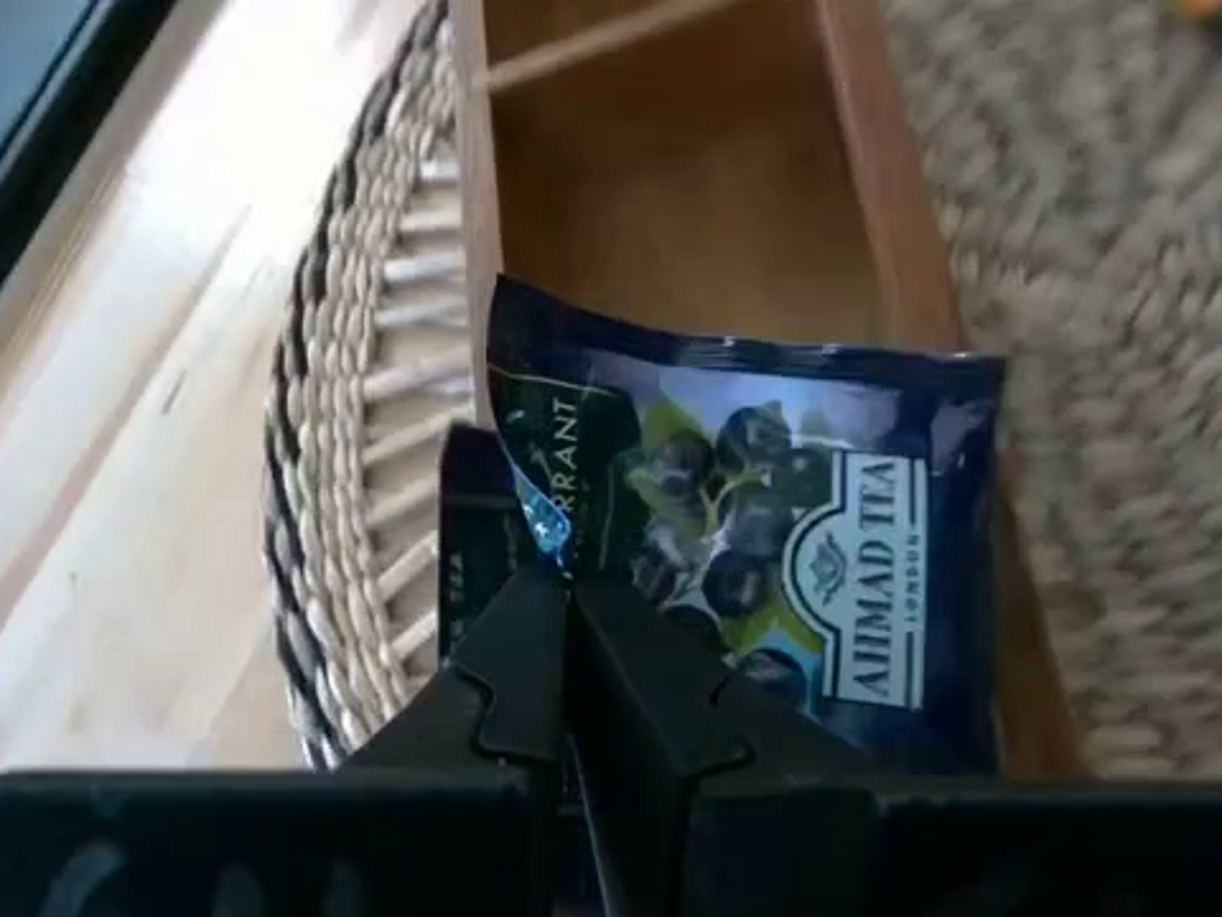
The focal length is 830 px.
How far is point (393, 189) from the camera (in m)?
0.24
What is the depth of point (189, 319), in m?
0.26
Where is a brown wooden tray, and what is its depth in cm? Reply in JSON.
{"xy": [696, 189], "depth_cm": 18.3}
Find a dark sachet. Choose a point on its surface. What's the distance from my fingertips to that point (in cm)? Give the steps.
Where the fingertips would meet: pixel (578, 610), depth ≈ 11.0 cm
Dark sachet: pixel (754, 472), depth ≈ 10.7 cm
Ahead = object depth - fingertip depth = 10.7 - 11.0 = -0.3 cm
Right of the fingertips ≈ 2.3 cm
Down from the fingertips ≈ -1.8 cm
Total distance = √(ahead² + right² + down²) = √((-0.3)² + 2.3² + (-1.8)²) = 2.9 cm
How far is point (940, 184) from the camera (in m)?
0.17
